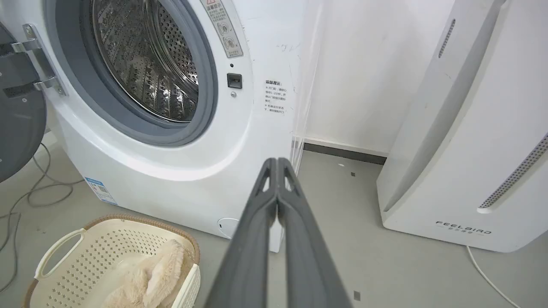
Looking at this photo, is the surface at column 425, row 218 farther from the camera than the surface at column 372, row 91? (Y/N)
Answer:
N
Checking: how far is the surface at column 222, row 209 from my camera right now? A rough figure will do. Use a full sentence.
Answer:
The estimated depth of the surface at column 222, row 209 from the camera is 0.51 m.
Which is further into the scene, the surface at column 80, row 108 or the surface at column 398, row 206? Use a full sentence.
Answer:
In terms of distance to the camera, between the surface at column 80, row 108 and the surface at column 398, row 206 the larger belongs to the surface at column 398, row 206.
Could you estimate how far the surface at column 427, row 130 is from the camera? A rough figure will do. Use a full sentence.
Answer:
In this image, the depth of the surface at column 427, row 130 is roughly 0.48 m.
